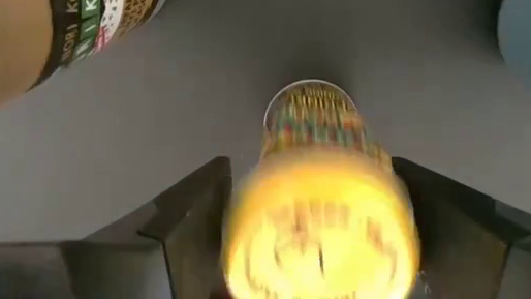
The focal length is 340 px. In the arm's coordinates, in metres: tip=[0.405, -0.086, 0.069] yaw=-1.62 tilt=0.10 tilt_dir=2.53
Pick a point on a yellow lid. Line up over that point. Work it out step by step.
Yellow lid: pixel (320, 242)
Spot straight below the gripper: (309, 171)
Error right in the picture ≈ 0.001 m
Error up in the picture ≈ 0.008 m (measured in the arm's xy plane; from this camera angle, the point appears below the landing spot)
Picture right, in the arm's axes = (cos(yaw), sin(yaw)) = (cos(-1.62), sin(-1.62)) = (-0.049, -0.999)
Picture up, in the arm's axes = (-sin(yaw), cos(yaw)) = (0.999, -0.049)
Move = error right × picture right + error up × picture up = 0.001 × (-0.049, -0.999) + 0.008 × (0.999, -0.049) = (0.008, -0.001) m
Target = tip + move = (0.405, -0.086) + (0.008, -0.001) = (0.413, -0.087) m
Length of the move = √(0.008² + (-0.001)²) = 0.008 m
Lined up already (within 0.02 m)? 0.008 < 0.02, so yes
